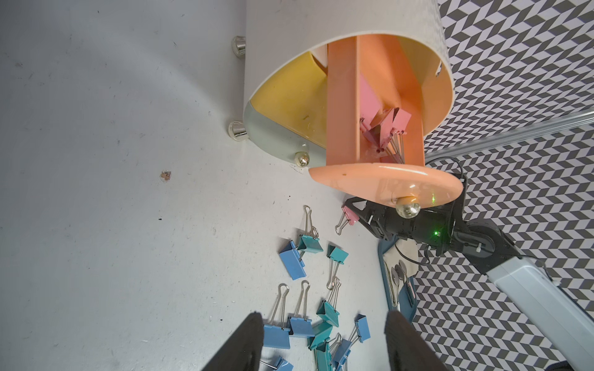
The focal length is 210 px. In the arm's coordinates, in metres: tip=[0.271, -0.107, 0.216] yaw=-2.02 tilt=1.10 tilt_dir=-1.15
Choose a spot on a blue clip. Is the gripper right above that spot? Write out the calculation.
Blue clip: pixel (289, 255)
Where the gripper would land: (164, 286)
Offset right in the picture ≈ 0.159 m
Offset up in the picture ≈ 0.031 m
Picture right, in the arm's axes = (cos(yaw), sin(yaw)) = (cos(-2.02), sin(-2.02)) = (-0.434, -0.901)
Picture up, in the arm's axes = (-sin(yaw), cos(yaw)) = (0.901, -0.434)
Move = offset right · picture right + offset up · picture up = 0.159 · (-0.434, -0.901) + 0.031 · (0.901, -0.434) = (-0.041, -0.157) m
New position = tip + move = (0.271, -0.107) + (-0.041, -0.157) = (0.230, -0.264) m
Distance to move = √((-0.041)² + (-0.157)²) = 0.162 m
Lined up (within 0.02 m)? 0.162 ≥ 0.02, so no
